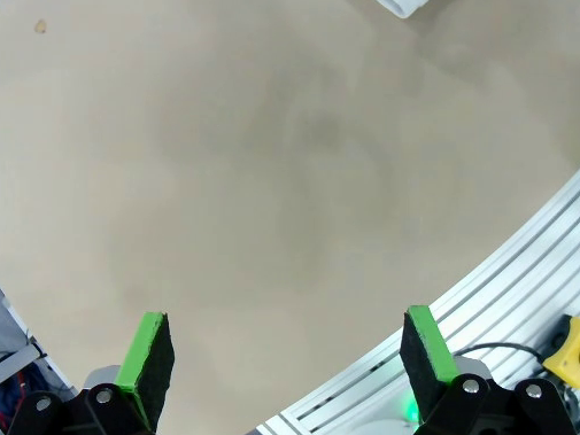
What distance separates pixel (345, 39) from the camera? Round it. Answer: 35 centimetres
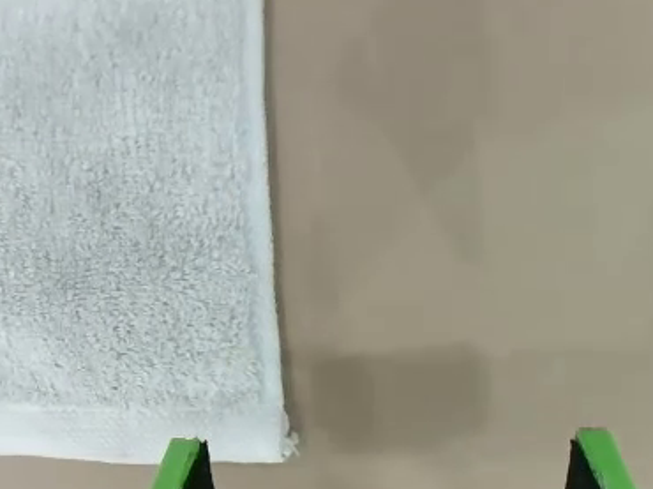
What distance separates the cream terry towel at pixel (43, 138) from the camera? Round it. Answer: 17 centimetres
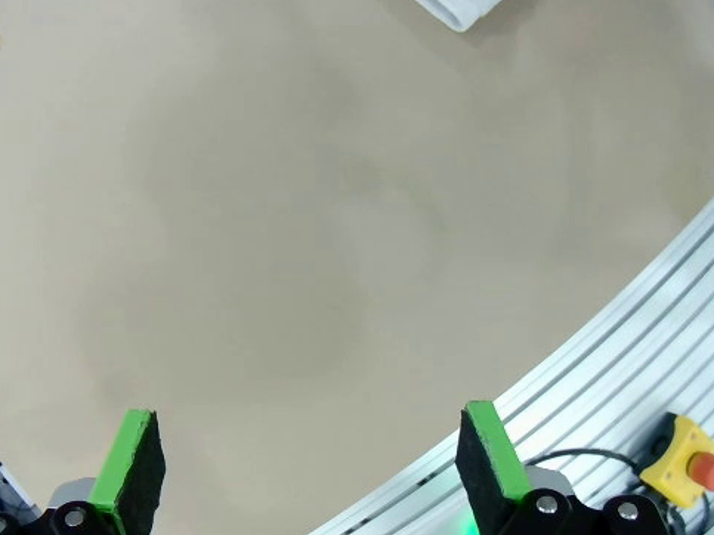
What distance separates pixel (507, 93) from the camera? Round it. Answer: 36 centimetres
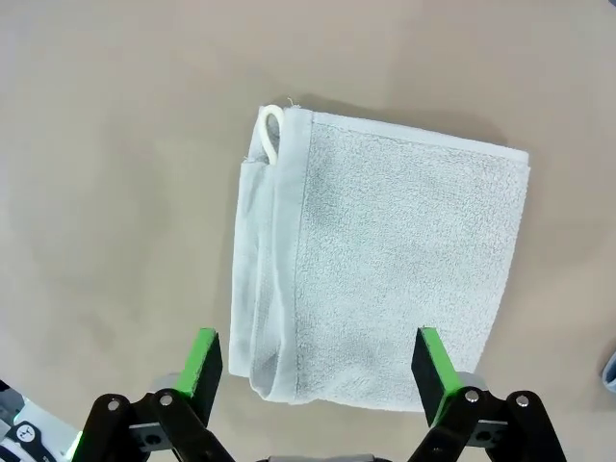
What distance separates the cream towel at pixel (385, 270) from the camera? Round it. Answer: 20 centimetres
